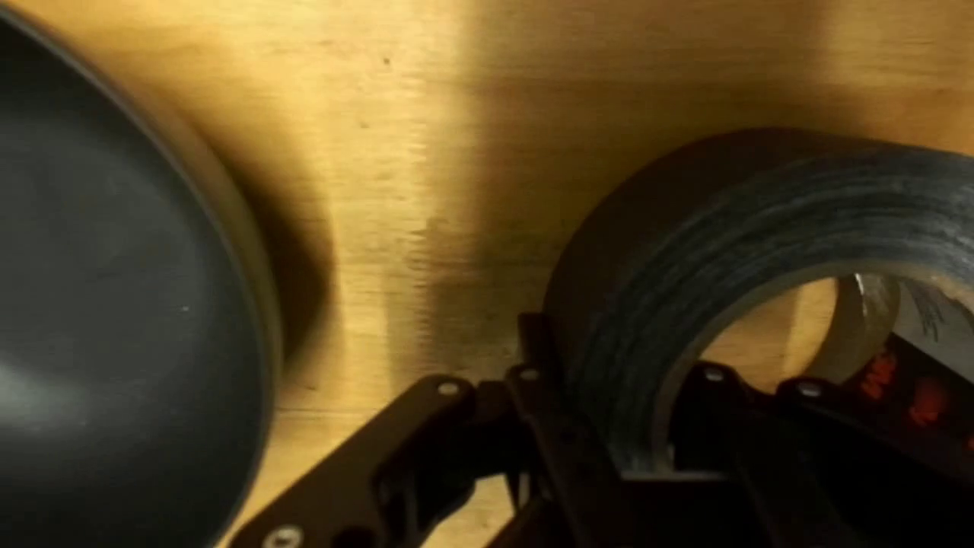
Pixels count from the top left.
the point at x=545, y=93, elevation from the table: 0.00m
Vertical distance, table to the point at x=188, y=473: 0.02m
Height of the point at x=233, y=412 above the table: 0.02m
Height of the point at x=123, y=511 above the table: 0.02m
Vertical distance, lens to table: 0.17m
